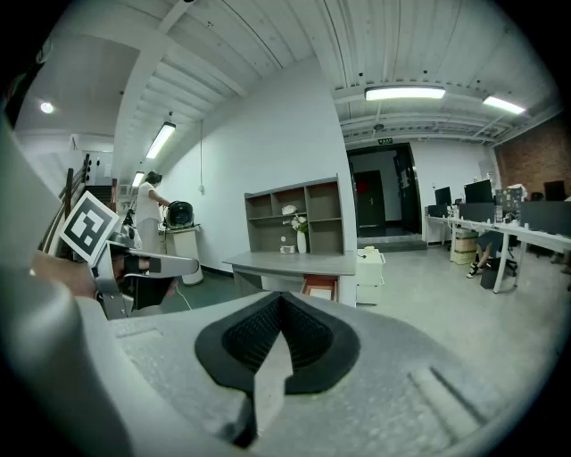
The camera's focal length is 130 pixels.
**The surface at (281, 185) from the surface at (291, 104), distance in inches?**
Going straight from the surface at (281, 185) to the surface at (291, 104) covers 26.7 inches.

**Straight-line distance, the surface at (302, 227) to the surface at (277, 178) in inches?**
The real-world distance between the surface at (302, 227) and the surface at (277, 178) is approximately 16.4 inches.

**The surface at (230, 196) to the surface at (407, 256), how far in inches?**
Measured in 3D, the distance from the surface at (230, 196) to the surface at (407, 256) is 107.4 inches.

